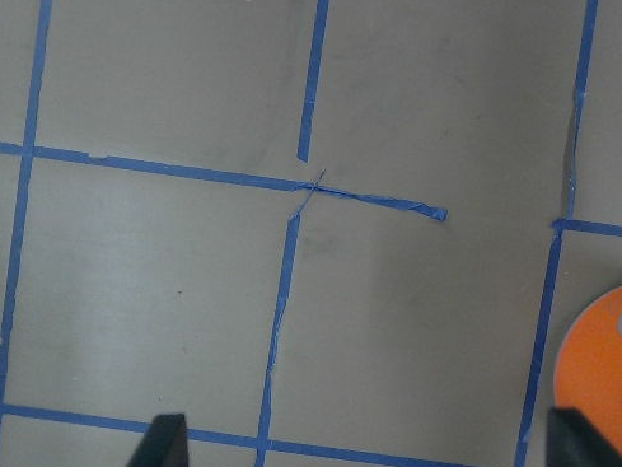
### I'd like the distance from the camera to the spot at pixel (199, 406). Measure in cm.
around 55 cm

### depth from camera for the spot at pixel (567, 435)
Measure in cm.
around 13 cm

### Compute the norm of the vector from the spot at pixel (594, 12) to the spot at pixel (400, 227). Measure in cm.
around 26 cm

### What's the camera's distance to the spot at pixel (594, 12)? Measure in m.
around 0.51 m

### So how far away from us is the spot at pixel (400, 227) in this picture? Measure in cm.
around 53 cm

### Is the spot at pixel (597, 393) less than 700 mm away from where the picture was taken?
yes

